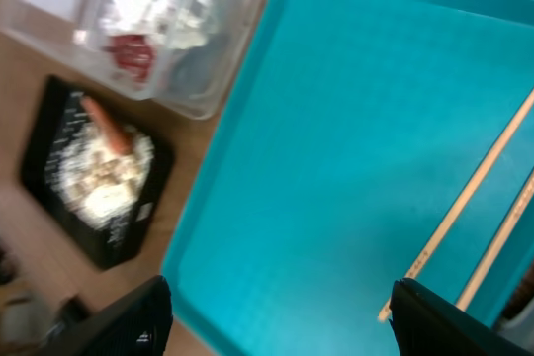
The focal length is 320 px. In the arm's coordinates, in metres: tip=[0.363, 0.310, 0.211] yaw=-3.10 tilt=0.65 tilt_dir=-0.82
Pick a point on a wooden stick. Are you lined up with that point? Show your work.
Wooden stick: at (504, 137)
Where the gripper would land, going straight down: (386, 227)
Error right in the image ≈ 0.089 m
Error up in the image ≈ 0.074 m
Image right, in the arm's axes = (cos(yaw), sin(yaw)) = (cos(-3.10), sin(-3.10)) = (-0.999, -0.042)
Image up, in the arm's axes = (-sin(yaw), cos(yaw)) = (0.042, -0.999)
Move = error right * image right + error up * image up = 0.089 * (-0.999, -0.042) + 0.074 * (0.042, -0.999) = (-0.086, -0.078) m
Target = tip + move = (0.363, 0.310) + (-0.086, -0.078) = (0.277, 0.232) m
Distance to move = sqrt((-0.086)^2 + (-0.078)^2) = 0.116 m
Lined up (within 0.02 m)? 0.116 >= 0.02, so no
